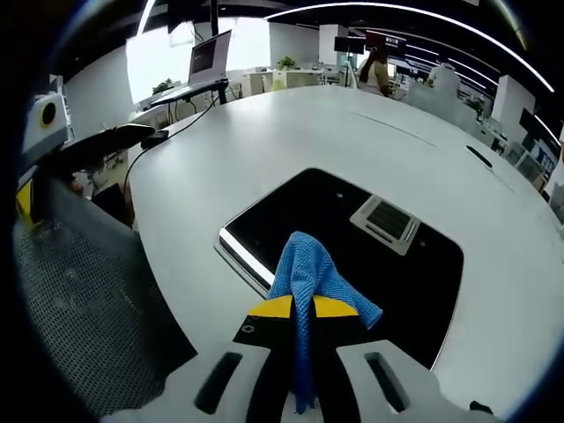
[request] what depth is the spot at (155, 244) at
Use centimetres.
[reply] ~17.0 centimetres
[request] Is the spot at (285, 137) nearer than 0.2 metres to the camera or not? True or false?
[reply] false
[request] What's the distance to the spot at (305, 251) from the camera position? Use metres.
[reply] ~0.133 metres
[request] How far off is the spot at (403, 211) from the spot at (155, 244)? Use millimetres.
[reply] ~290 millimetres
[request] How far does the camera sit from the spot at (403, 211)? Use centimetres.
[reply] ~19.0 centimetres
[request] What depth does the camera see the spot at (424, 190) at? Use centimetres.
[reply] ~22.3 centimetres
